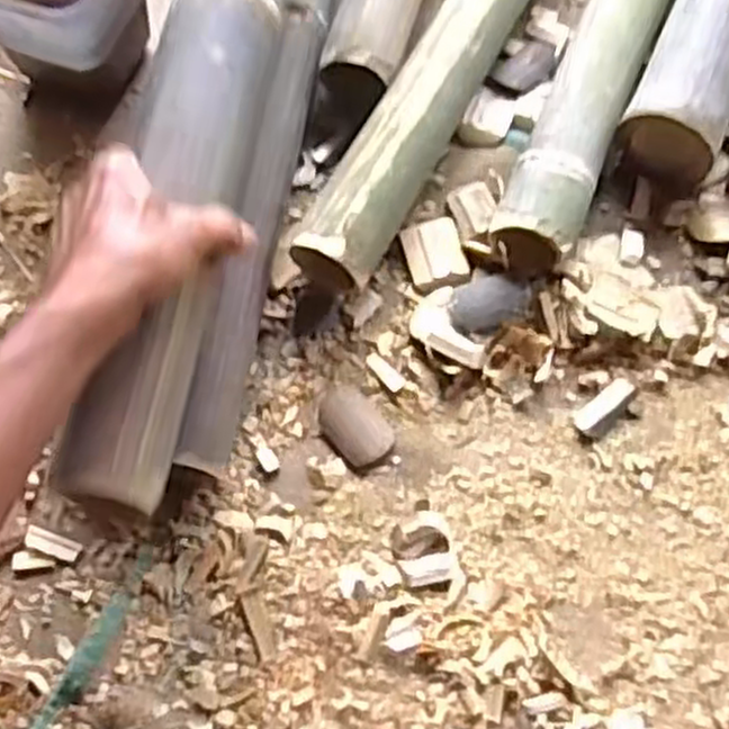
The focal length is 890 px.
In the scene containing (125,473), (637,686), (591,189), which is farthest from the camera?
(591,189)

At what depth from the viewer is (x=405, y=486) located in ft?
2.019

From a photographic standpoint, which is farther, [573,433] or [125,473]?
[573,433]

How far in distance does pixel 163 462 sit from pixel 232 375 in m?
0.112

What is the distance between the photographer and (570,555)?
600 mm

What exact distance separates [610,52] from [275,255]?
0.297 meters

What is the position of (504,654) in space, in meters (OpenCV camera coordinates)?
(0.089, 0.181, 0.573)

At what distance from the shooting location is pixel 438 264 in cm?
65.6

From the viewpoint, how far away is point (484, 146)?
0.691m

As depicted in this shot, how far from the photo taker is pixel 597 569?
59.7 cm

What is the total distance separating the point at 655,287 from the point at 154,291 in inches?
14.81

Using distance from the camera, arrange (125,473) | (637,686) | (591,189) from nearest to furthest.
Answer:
(125,473) → (637,686) → (591,189)

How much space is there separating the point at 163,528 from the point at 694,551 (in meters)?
0.355

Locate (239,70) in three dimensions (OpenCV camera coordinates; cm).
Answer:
(-8.1, -19.1, 56.7)

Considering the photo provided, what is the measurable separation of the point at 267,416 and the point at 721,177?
0.389 meters

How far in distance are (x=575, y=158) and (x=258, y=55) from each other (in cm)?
23.5

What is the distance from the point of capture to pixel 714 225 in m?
0.652

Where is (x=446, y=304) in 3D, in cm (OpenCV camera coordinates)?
(6.0, -4.5, 64.3)

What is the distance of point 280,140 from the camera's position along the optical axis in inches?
25.27

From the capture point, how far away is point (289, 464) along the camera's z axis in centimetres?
61.9

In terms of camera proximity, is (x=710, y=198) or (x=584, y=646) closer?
(x=584, y=646)

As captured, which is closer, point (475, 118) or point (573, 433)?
point (573, 433)

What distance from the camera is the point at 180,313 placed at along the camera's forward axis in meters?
0.511
